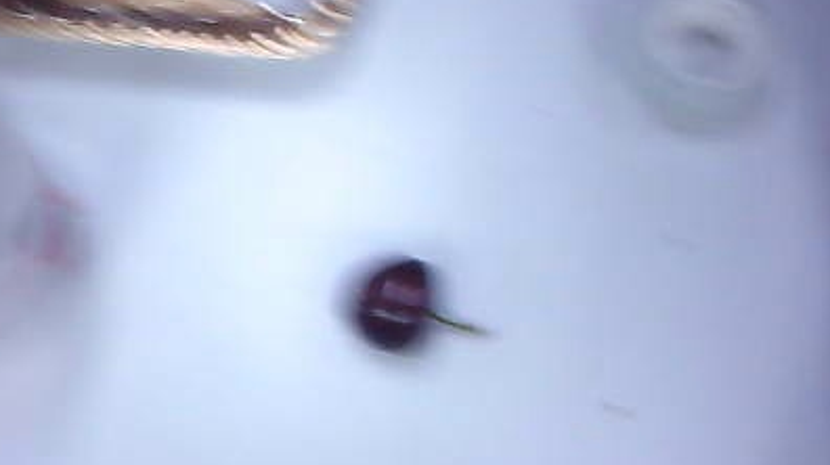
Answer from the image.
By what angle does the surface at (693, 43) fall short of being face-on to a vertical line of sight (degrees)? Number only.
10
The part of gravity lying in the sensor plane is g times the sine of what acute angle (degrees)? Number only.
17
